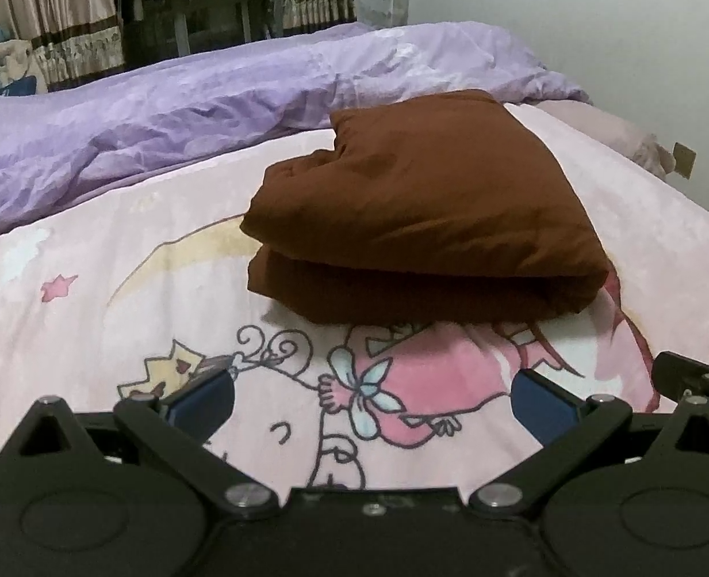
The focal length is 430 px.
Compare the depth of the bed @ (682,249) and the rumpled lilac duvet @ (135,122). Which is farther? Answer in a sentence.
Seen from the camera, of the bed @ (682,249) and the rumpled lilac duvet @ (135,122) the further one is the rumpled lilac duvet.
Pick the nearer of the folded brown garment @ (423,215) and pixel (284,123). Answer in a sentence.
The folded brown garment @ (423,215) and pixel (284,123) differ in depth, and the closer of them is the folded brown garment @ (423,215).
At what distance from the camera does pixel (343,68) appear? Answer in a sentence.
The camera sees pixel (343,68) at a depth of 80.4 cm.
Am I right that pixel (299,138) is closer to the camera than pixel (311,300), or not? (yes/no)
no
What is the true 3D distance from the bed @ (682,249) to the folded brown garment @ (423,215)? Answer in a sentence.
The vector from the bed @ (682,249) to the folded brown garment @ (423,215) has a length of 31.3 cm.
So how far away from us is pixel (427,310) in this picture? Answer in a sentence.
Pixel (427,310) is at a depth of 33.0 cm.
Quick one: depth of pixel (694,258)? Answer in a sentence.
The picture puts pixel (694,258) at a depth of 35.1 cm.
